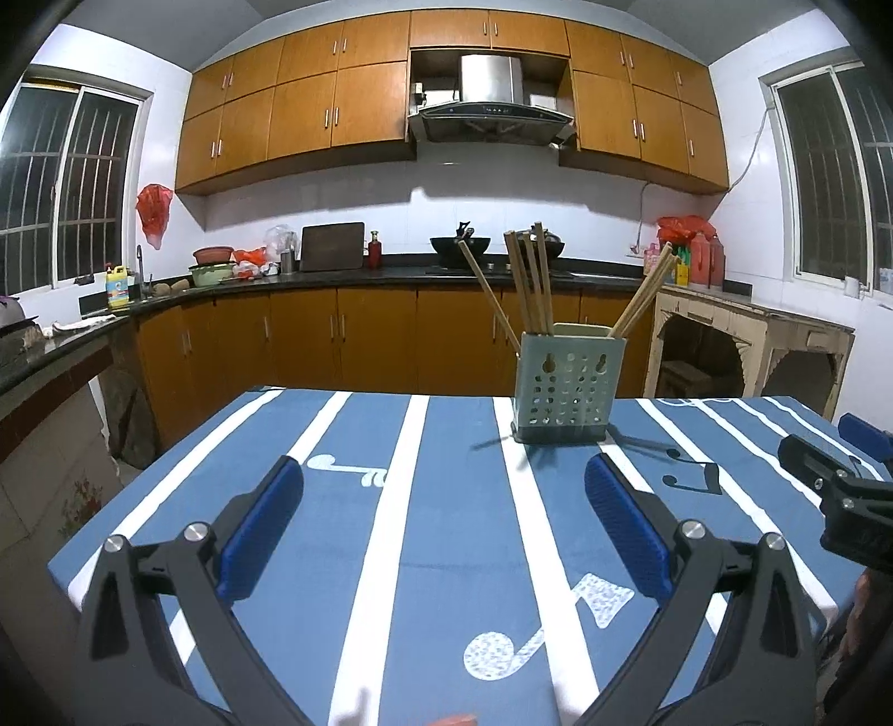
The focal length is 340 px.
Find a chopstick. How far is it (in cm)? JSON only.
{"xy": [646, 293], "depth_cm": 33.9}
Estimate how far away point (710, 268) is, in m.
1.58
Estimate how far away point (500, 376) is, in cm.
163.3
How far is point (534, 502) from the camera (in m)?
0.31
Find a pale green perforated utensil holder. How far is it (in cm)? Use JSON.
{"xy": [569, 371], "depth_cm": 39.2}
